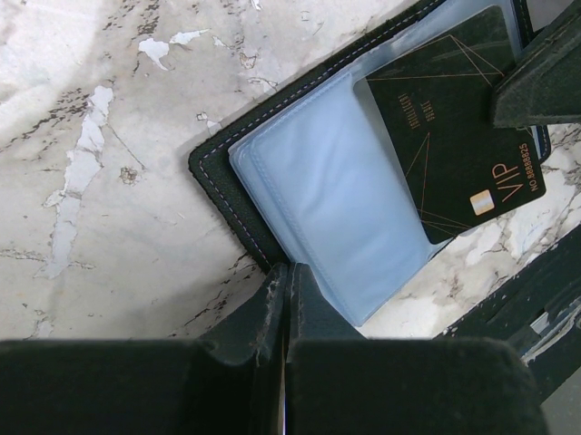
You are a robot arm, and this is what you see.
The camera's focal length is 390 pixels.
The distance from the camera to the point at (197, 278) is 5.6 in.
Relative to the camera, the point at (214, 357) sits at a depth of 1.6 in.
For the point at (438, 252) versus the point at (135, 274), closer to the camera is the point at (135, 274).
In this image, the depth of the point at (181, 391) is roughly 1.2 in.
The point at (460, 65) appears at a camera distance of 5.4 in.
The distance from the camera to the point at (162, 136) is 4.9 in.
